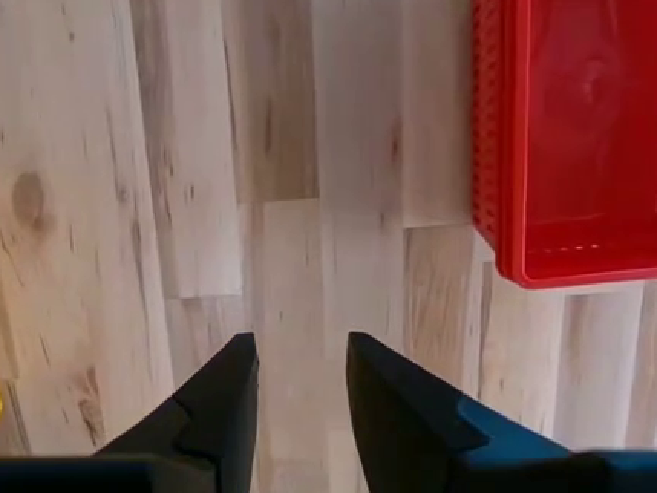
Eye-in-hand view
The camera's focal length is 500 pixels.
1. Is the red basket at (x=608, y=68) to your left, gripper-wise? Write 1 for yes and 0 for no.
0
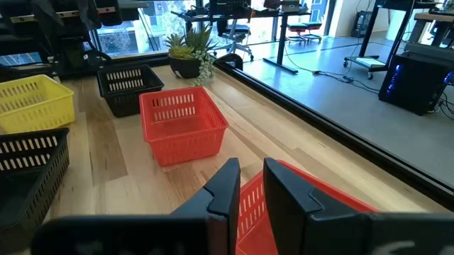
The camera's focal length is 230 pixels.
2. Is the red basket at (x=254, y=233) to your left, gripper-wise? Write 1 for yes and 0 for no.
0
